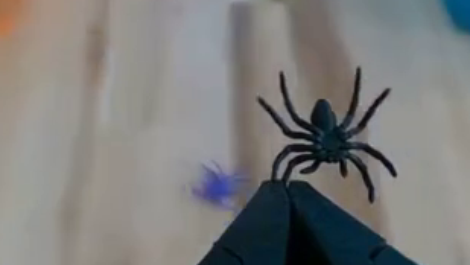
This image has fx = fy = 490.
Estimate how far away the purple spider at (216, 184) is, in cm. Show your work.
True size ≈ 2.4 cm
Endpoints: (200, 177), (237, 193)
Size in pixels = √((237 - 200)² + (193 - 177)²) = 40 px
Depth = focal length · true size / size in pixels = 490 · 2.4 / 40 = 29.4 cm
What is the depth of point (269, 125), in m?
0.321
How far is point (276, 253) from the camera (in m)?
0.072
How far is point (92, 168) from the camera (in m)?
0.299
